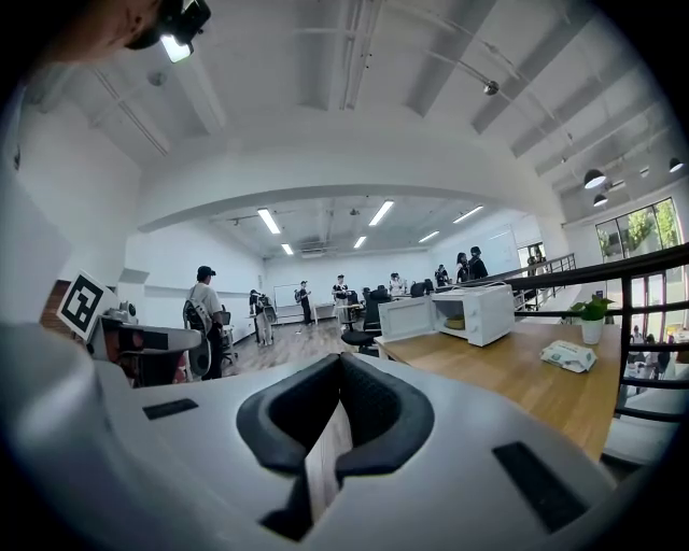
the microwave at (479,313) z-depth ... 60.5 cm
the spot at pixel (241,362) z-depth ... 269.3 cm
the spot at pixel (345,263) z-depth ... 581.2 cm
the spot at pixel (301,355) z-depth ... 294.9 cm
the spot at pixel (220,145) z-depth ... 139.8 cm
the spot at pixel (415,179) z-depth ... 165.5 cm
